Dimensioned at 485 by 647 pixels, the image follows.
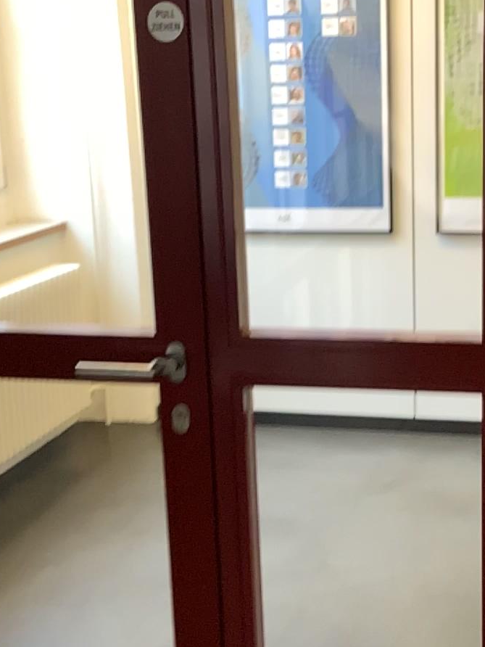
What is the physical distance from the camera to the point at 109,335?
2.08m

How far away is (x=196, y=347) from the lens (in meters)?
1.96

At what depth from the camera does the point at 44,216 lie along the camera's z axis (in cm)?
496

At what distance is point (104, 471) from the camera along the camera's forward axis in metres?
4.47

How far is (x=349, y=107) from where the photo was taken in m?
4.50

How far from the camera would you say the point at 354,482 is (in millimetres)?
4260

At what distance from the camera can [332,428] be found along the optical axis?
16.0ft

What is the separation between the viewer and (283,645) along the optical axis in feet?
10.1

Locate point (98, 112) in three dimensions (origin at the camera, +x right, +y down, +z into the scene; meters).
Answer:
(-0.58, -0.86, 4.79)

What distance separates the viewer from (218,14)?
72.9 inches

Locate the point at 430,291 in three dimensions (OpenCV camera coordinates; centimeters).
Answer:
(74, -12, 456)

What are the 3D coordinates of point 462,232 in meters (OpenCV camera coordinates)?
(0.86, -0.36, 4.49)
